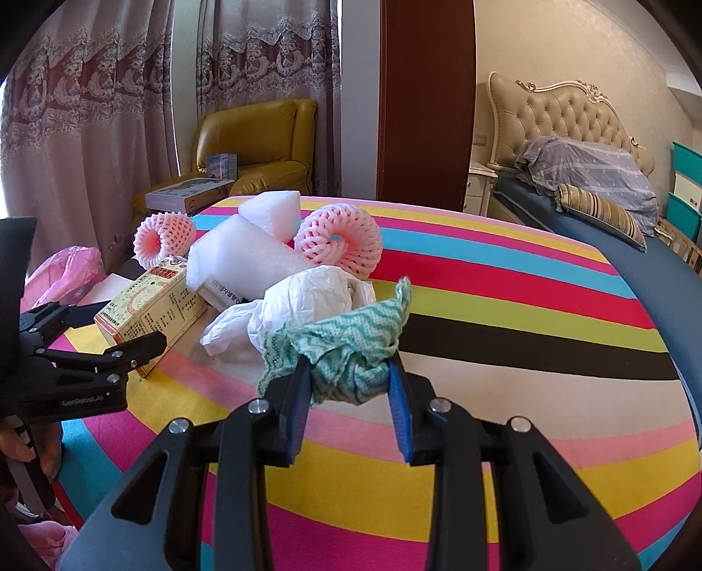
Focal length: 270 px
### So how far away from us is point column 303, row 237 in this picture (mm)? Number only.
223

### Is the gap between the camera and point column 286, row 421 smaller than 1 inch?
no

